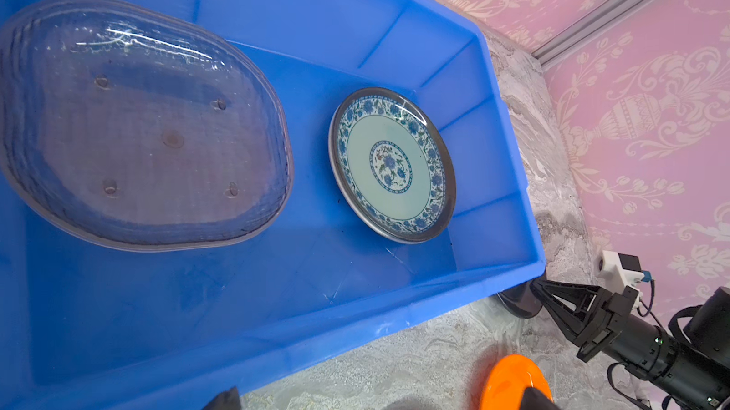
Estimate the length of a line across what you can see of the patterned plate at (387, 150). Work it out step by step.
Real size ~ 14.9 cm
Edge pixels: (355, 92), (429, 239)
Size in pixels = sqrt((429 - 355)**2 + (239 - 92)**2) = 165 px
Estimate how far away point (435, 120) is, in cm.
36.0
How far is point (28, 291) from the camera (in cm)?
15.2
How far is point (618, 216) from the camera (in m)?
0.642
